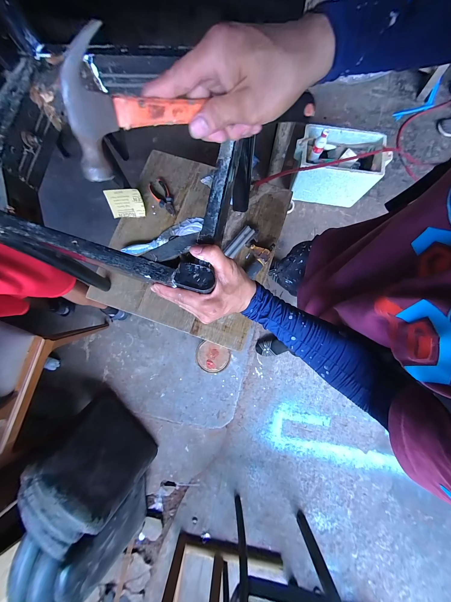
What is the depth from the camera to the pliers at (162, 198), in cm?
77.7
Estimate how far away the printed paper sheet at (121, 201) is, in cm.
74.7
